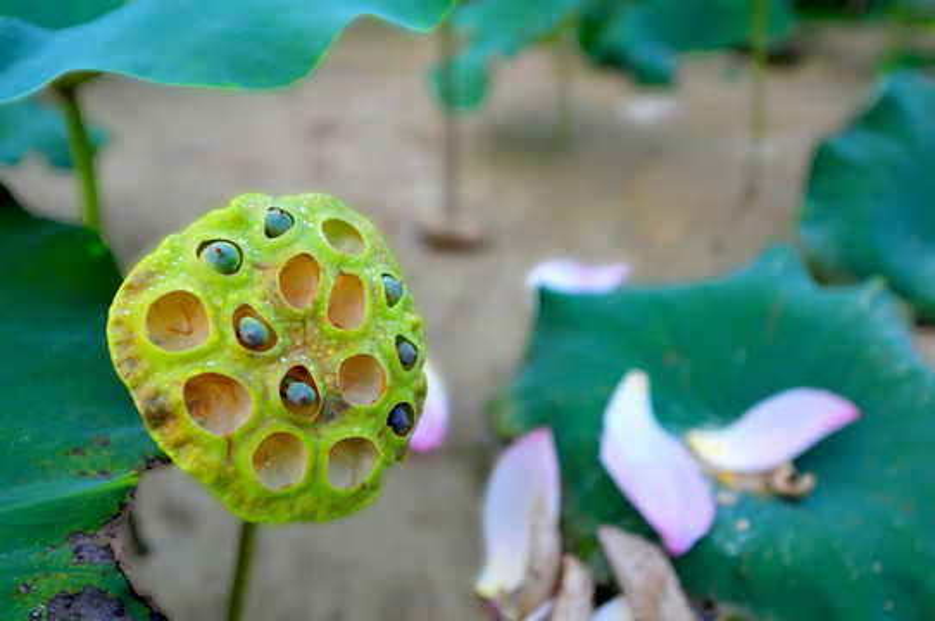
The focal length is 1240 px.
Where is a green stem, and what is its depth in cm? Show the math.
Location: (449, 121)
Edge pixels: (445, 19), (452, 221)
Span in pixels = √((452 − 445)² + (221 − 19)²) = 202 px
Physical span ≈ 15.7 cm
Depth = focal length × physical span ÷ span in pixels = 1240 × 15.7 ÷ 202 = 96.4 cm
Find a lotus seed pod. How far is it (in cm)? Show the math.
Location: (273, 357)
Edge pixels: (200, 219), (356, 509)
Span in pixels = √((356 − 200)² + (509 − 219)²) = 329 px
Physical span ≈ 10.8 cm
Depth = focal length × physical span ÷ span in pixels = 1240 × 10.8 ÷ 329 = 40.7 cm
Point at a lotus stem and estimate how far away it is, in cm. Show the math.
Location: (81, 152)
Edge pixels: (68, 83), (97, 232)
Span in pixels = √((97 − 68)² + (232 − 83)²) = 152 px
Physical span ≈ 6.7 cm
Depth = focal length × physical span ÷ span in pixels = 1240 × 6.7 ÷ 152 = 54.7 cm
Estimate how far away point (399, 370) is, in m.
0.416
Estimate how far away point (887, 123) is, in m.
0.807
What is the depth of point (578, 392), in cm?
60.7
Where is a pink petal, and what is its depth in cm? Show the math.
Location: (654, 468)
Edge pixels: (614, 390), (694, 544)
Span in pixels = √((694 − 614)² + (544 − 390)²) = 174 px
Physical span ≈ 7.8 cm
Depth = focal length × physical span ÷ span in pixels = 1240 × 7.8 ÷ 174 = 55.6 cm
